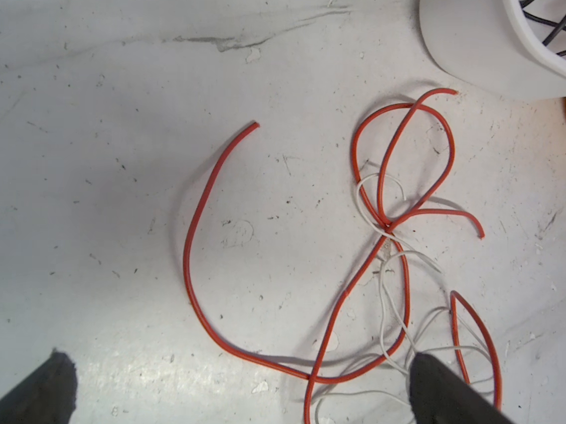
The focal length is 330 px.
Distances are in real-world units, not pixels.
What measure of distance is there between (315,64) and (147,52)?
0.10 meters

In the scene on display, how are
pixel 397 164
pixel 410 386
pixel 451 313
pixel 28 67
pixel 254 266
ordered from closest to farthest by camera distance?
pixel 410 386
pixel 28 67
pixel 254 266
pixel 397 164
pixel 451 313

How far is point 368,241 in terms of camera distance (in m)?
0.23

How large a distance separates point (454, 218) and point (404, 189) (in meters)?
0.05

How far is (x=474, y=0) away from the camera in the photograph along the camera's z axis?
0.19 meters

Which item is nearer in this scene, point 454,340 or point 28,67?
point 28,67

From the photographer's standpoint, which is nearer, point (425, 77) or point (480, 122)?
point (425, 77)

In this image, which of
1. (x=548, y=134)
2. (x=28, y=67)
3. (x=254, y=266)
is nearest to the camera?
(x=28, y=67)

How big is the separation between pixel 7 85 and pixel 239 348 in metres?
0.16

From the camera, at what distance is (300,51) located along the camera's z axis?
0.20 m

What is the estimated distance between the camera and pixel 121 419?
0.16m

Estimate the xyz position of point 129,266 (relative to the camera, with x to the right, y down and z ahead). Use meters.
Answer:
(-0.074, 0.024, 0.156)

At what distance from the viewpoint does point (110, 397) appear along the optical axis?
155 millimetres

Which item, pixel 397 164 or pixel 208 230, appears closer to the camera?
pixel 208 230

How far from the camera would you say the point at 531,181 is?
304 millimetres

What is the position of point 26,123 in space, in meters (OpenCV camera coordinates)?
(-0.112, -0.036, 0.133)

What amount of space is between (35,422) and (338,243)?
16.6 centimetres

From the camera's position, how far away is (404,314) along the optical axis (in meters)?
0.24

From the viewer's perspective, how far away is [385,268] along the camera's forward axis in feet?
0.76

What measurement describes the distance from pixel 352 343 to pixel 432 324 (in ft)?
0.23

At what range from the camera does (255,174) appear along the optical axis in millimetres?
185

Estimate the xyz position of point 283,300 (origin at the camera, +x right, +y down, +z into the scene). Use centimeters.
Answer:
(-0.1, 4.6, 19.7)

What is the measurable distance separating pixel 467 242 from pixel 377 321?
0.10 meters
